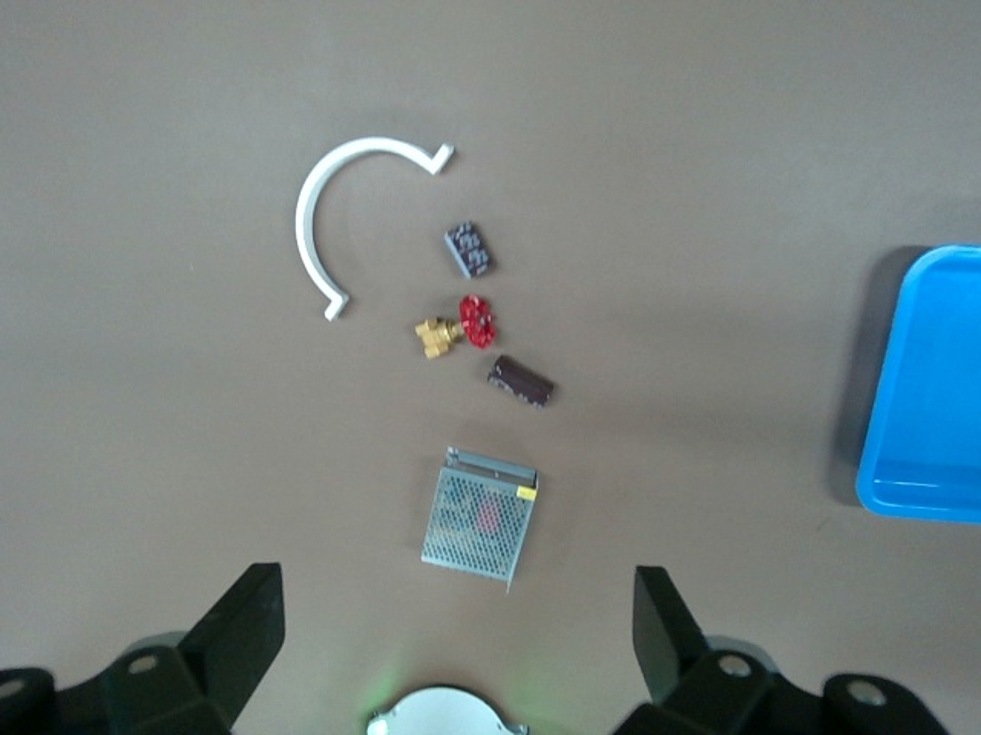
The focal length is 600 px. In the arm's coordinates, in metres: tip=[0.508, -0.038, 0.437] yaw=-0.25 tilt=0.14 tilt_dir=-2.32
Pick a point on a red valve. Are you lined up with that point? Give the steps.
Red valve: pixel (475, 310)
Where the gripper would land: (513, 344)
Offset right in the image ~ -0.034 m
Offset up in the image ~ 0.039 m
Image right, in the arm's axes = (cos(yaw), sin(yaw)) = (cos(-0.25), sin(-0.25)) = (0.969, -0.247)
Image up, in the arm's axes = (-sin(yaw), cos(yaw)) = (0.247, 0.969)
Move = offset right * image right + offset up * image up = -0.034 * (0.969, -0.247) + 0.039 * (0.247, 0.969) = (-0.023, 0.046) m
Goal = tip + move = (0.508, -0.038) + (-0.023, 0.046) = (0.485, 0.008) m
Length of the move = sqrt((-0.023)**2 + 0.046**2) = 0.051 m
Lined up (within 0.02 m)? 0.051 >= 0.02, so no
